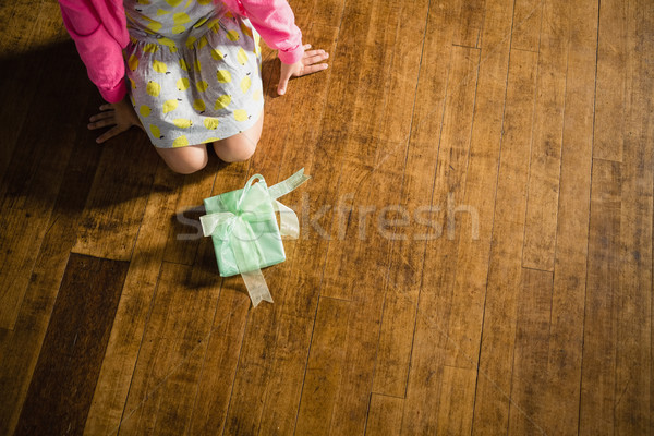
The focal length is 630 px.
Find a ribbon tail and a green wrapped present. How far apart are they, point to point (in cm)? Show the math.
Ribbon tail: at (288, 184), depth ~ 100.3 cm
Green wrapped present: at (251, 230), depth ~ 97.7 cm
Offset in the image plane ~ 9.1 cm
Depth offset = 100.3 - 97.7 = 2.6 cm
Straight-line distance = sqrt(offset in the image plane**2 + depth offset**2) = sqrt(9.1**2 + 2.6**2) = 9.5 cm
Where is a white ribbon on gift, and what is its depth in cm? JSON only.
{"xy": [285, 230], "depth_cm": 99.7}
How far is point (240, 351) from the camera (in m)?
0.970
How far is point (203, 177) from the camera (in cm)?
102.3
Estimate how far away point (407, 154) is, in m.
1.039
